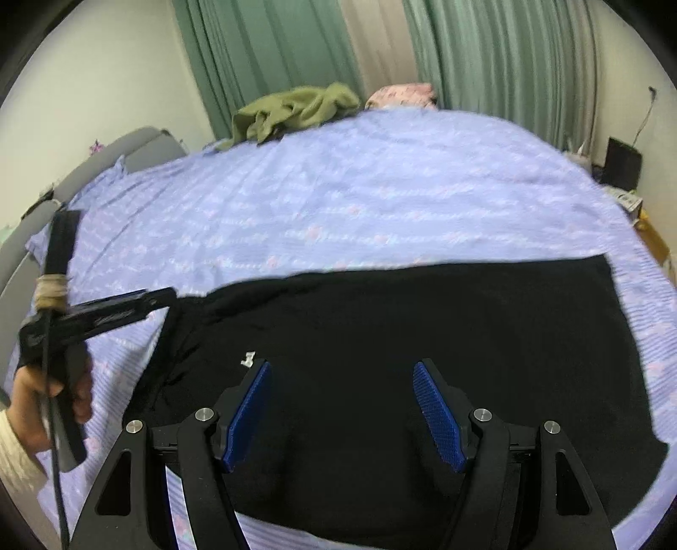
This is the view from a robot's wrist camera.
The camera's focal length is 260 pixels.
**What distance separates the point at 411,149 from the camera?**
~53.3 cm

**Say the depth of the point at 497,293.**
~22.0 cm

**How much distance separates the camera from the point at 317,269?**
~29.3 cm

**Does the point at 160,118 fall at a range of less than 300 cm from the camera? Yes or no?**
Yes

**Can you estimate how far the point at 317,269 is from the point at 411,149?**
~43.6 cm

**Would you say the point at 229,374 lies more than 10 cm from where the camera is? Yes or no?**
Yes

